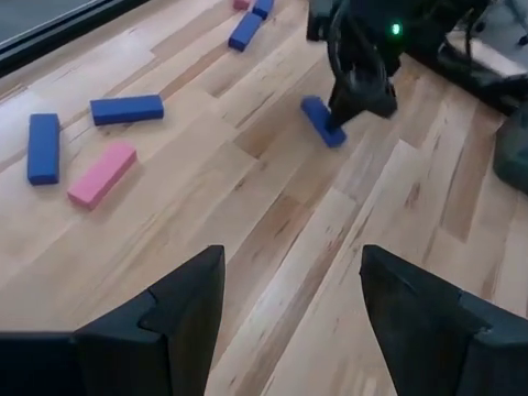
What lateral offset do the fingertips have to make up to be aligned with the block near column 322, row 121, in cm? right by 6cm
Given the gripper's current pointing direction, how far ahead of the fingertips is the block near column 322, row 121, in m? 0.38m
